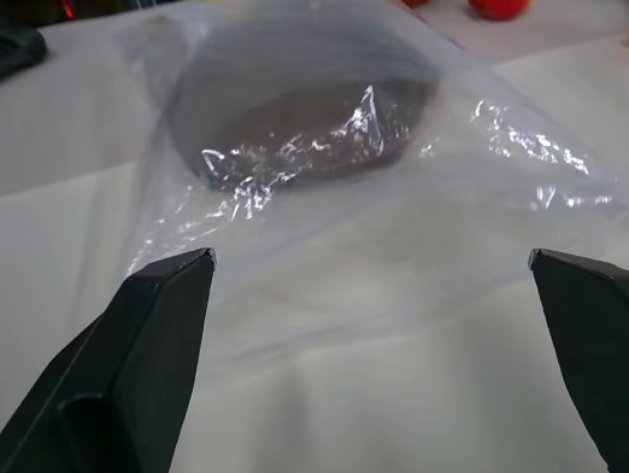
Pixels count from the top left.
Q1. What's the depth to the surface at (117, 367)? Round it. Don't use digits.
A1. Six centimetres

Q2. What distance is the surface at (613, 296) from the camera at? Round it. Don't use digits.
A2. Seven centimetres

Q3. Please verify whether the lens is less than 18 centimetres from the surface at (610, 421).
A3. Yes

Q4. What depth would a depth sensor at the camera report for the surface at (428, 322)? Round it. Don't use digits.
A4. Twenty-one centimetres

Q5. Guess how far the surface at (558, 325) is from the lens. Round it. Don't use digits.
A5. Nine centimetres

Q6. More than 5 centimetres between the camera and the surface at (94, 472)?
A6. Yes

Q7. Find the depth of the surface at (176, 412). Round it. Don't use digits.
A7. Eight centimetres

